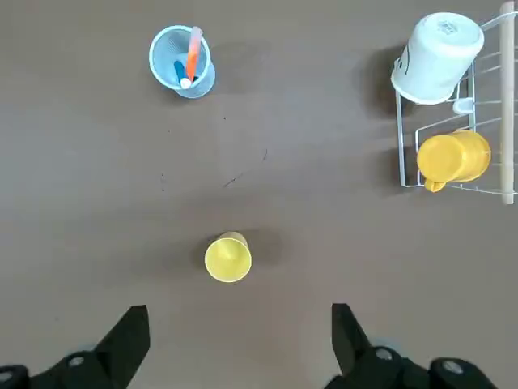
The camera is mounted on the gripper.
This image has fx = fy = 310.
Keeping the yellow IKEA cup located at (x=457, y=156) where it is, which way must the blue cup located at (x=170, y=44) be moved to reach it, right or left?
right
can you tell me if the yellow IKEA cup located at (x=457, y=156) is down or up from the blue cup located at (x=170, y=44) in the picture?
down
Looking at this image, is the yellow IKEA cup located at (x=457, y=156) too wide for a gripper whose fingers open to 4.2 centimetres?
yes
